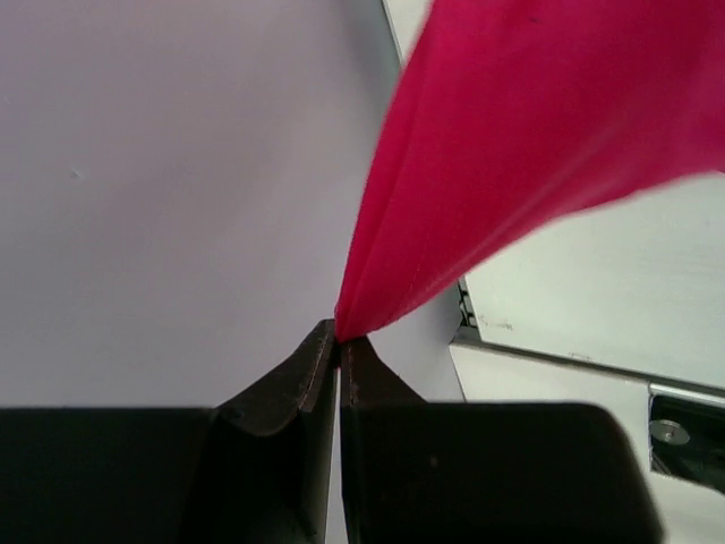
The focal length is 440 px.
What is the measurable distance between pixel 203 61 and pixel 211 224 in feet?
0.278

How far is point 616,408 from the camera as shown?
1.318 ft

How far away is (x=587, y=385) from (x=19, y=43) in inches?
17.94

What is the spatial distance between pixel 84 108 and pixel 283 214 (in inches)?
4.78

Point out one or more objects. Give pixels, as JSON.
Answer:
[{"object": "crimson fabric", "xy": [532, 125]}]

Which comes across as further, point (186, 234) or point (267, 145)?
point (267, 145)

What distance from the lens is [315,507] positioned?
73mm

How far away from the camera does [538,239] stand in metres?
0.341

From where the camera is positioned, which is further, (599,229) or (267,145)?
(599,229)

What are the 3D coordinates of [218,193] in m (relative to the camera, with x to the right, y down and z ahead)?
(-0.077, -0.047, 0.243)

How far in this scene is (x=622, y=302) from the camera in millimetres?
333

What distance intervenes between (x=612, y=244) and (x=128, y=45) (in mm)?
315

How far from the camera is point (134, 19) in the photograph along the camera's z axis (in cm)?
20.1

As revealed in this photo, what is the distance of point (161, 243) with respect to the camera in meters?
0.221

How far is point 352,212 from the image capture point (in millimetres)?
334

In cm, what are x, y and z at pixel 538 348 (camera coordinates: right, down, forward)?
(17.1, 6.5, 41.7)

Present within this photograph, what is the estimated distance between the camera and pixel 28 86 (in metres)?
0.173
